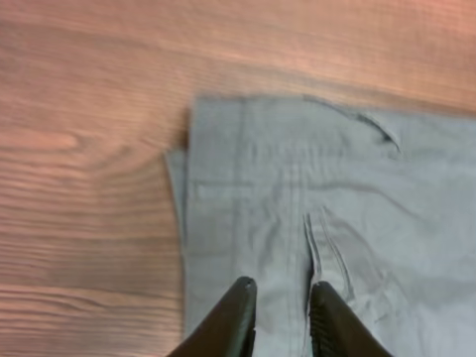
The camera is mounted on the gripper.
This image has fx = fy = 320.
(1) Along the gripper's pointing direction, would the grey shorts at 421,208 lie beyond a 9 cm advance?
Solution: yes
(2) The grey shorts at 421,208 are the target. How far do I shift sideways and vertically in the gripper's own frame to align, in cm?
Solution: right 13.8 cm; down 9.8 cm
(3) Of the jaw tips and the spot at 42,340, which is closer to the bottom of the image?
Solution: the spot at 42,340
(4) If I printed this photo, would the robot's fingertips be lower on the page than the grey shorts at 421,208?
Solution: yes
